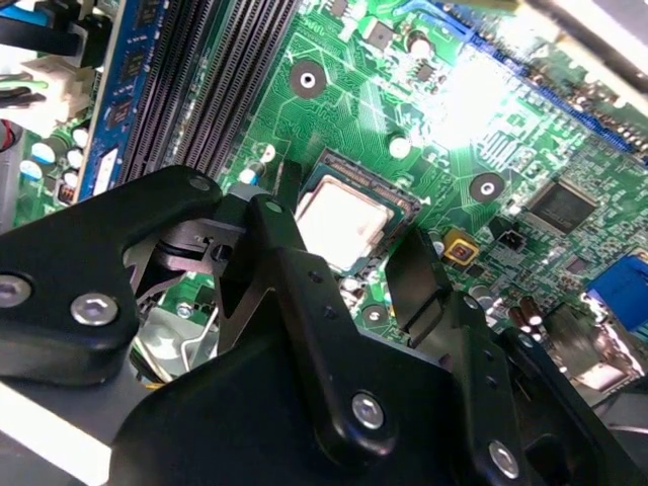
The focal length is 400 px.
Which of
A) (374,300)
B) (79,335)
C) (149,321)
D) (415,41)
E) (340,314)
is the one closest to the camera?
(79,335)

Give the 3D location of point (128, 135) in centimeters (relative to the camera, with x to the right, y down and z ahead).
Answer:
(-6.6, -3.6, 13.4)

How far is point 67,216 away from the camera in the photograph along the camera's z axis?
0.252ft

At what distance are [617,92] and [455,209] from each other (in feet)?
0.308

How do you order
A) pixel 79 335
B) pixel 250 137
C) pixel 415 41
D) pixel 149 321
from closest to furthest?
pixel 79 335, pixel 415 41, pixel 250 137, pixel 149 321

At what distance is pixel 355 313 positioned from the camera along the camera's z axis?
0.603ft

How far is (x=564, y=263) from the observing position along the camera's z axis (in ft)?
0.538

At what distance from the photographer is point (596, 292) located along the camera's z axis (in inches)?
6.51

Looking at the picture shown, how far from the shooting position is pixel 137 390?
0.065 m

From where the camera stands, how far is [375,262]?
16.7 centimetres

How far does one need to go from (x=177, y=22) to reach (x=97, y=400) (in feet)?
0.344

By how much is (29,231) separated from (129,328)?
2.7 centimetres

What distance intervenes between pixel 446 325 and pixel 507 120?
7.3 cm

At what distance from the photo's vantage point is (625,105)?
0.065 metres

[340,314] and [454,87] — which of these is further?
[454,87]

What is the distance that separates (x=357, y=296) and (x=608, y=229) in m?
0.102

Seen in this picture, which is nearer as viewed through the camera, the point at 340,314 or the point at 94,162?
the point at 340,314

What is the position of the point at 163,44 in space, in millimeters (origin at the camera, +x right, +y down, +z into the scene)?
(-48, -59, 119)

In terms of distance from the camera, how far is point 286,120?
13.8 cm

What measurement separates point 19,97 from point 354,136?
3.92 inches

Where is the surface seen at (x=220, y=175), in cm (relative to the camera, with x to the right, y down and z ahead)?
(-3.8, -2.4, 15.0)

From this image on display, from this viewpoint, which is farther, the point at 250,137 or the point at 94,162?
the point at 250,137

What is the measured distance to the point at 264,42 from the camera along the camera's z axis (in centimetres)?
12.0
